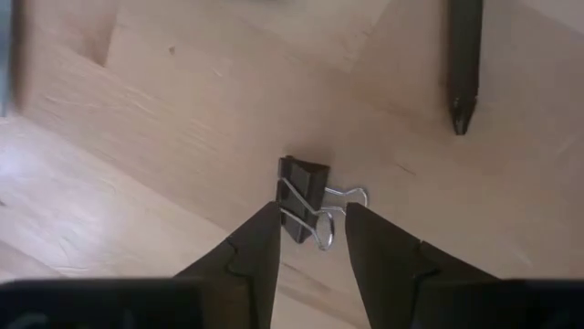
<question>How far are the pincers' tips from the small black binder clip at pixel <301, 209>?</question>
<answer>1.8 cm in a straight line.</answer>
